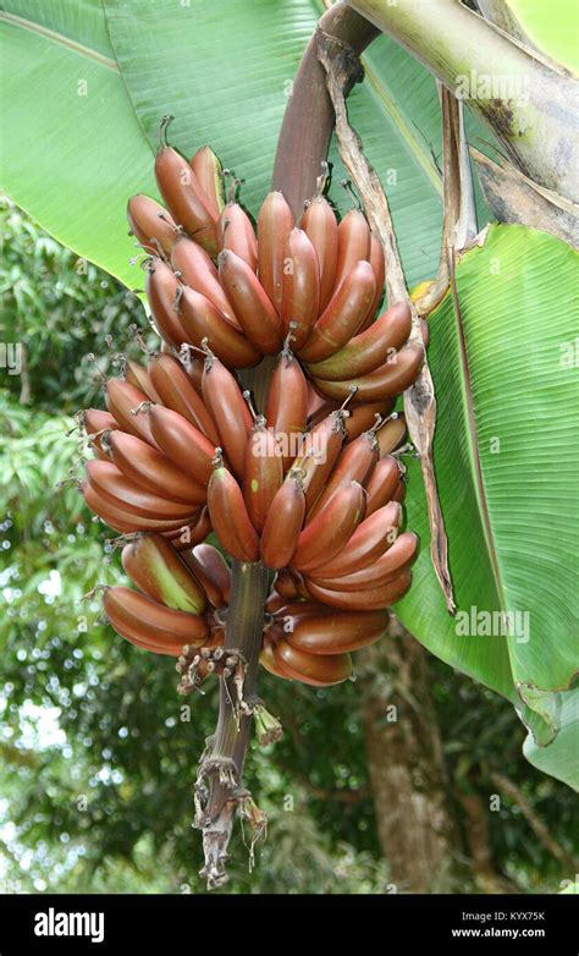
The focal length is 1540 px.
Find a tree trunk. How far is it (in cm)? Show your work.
Position in the image: (408, 765)
Opposite edges: (393, 621), (428, 890)
Apparent size = sqrt((428 - 393)^2 + (890 - 621)^2) = 271 px
True size ≈ 76.9 cm
Depth = focal length * true size / apparent size = 1540 * 76.9 / 271 = 437.0 cm
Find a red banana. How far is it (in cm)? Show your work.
Position in the image: (227, 411)
Opposite edges: (210, 353), (242, 477)
Apparent size = sqrt((242 - 210)^2 + (477 - 353)^2) = 128 px
True size ≈ 13.3 cm
Depth = focal length * true size / apparent size = 1540 * 13.3 / 128 = 160.0 cm
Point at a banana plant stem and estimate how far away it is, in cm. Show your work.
Position in the image: (229, 719)
Opposite edges: (214, 888), (269, 363)
Apparent size = sqrt((269 - 214)^2 + (888 - 363)^2) = 528 px
True size ≈ 53.8 cm
Depth = focal length * true size / apparent size = 1540 * 53.8 / 528 = 156.9 cm
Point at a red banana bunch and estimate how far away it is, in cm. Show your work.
Position in the image: (271, 451)
Opposite edges: (205, 147), (271, 671)
Apparent size = sqrt((271 - 205)^2 + (671 - 147)^2) = 528 px
True size ≈ 57.0 cm
Depth = focal length * true size / apparent size = 1540 * 57.0 / 528 = 166.2 cm
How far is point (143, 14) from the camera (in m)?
2.05
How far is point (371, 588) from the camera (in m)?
1.67
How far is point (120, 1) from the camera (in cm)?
205.2
